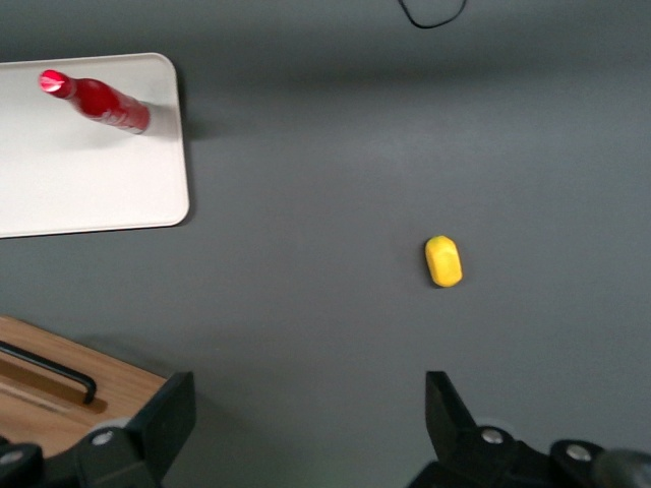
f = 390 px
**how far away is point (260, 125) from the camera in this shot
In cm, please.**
It's roughly 61.3 cm from the lens.

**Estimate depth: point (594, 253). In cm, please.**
Depth: 63.8 cm.

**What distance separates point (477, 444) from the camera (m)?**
That's 0.091 m.

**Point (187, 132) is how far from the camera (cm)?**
About 61.3 cm from the camera.

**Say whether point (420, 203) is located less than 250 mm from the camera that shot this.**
No.

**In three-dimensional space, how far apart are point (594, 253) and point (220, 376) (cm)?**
The distance is about 65.2 cm.

